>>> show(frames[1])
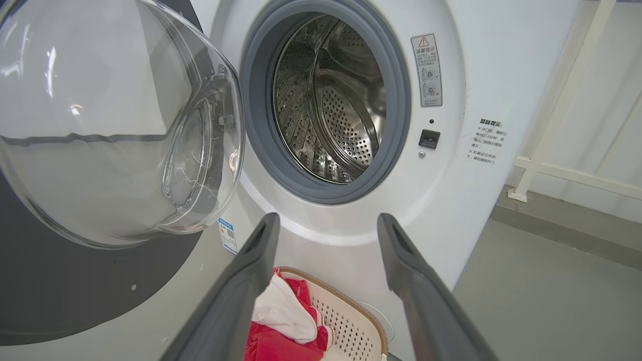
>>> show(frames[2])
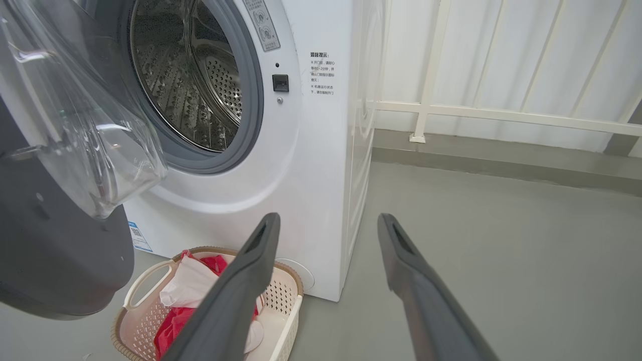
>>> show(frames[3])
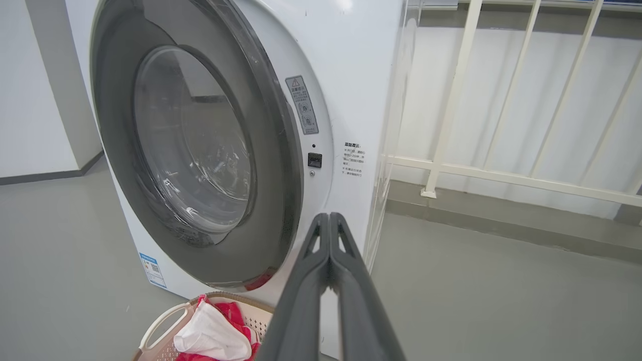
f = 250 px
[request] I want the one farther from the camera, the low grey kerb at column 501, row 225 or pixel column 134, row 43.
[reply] The low grey kerb at column 501, row 225 lies farther out.
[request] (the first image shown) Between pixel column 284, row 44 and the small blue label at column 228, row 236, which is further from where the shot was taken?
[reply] The more distant is the small blue label at column 228, row 236.
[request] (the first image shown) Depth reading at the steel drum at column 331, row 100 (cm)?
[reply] Depth: 80 cm.
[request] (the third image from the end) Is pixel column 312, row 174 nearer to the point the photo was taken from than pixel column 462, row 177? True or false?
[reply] False.
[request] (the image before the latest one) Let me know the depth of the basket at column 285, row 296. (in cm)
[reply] The camera is 53 cm from the basket at column 285, row 296.
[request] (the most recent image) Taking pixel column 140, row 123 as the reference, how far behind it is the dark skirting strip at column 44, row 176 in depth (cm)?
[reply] 95 cm more distance.
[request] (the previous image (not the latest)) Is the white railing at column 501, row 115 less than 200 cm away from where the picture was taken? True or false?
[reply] True.
